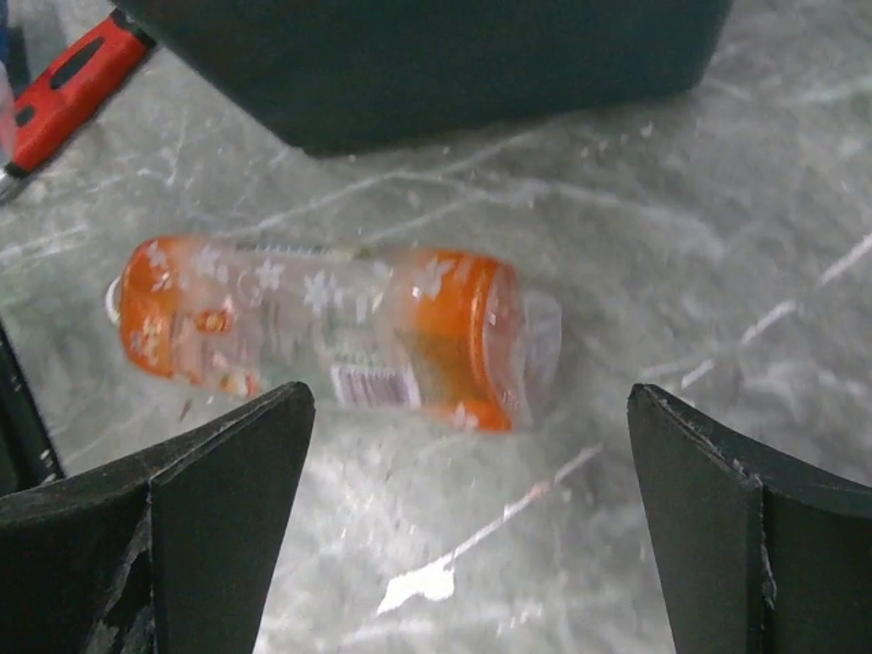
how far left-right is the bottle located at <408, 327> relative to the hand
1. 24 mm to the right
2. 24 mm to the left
2
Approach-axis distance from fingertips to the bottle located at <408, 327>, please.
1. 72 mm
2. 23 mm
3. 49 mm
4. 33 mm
3
